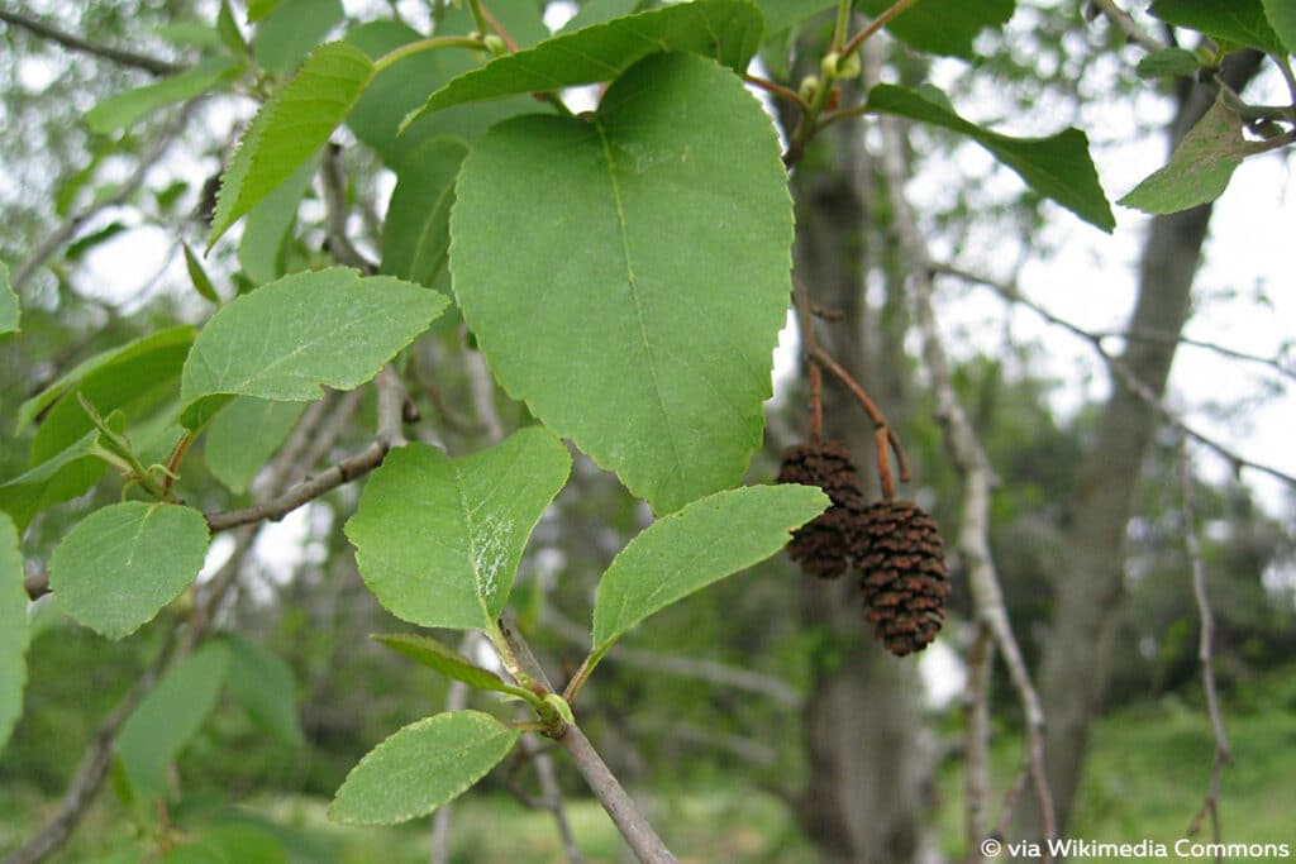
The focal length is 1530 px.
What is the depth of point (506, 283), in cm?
20.2
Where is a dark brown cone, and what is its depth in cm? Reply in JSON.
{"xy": [903, 576], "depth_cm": 23.5}
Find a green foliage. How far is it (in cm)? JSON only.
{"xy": [633, 272], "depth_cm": 20.2}
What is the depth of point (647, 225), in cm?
20.5
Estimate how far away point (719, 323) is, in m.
0.199
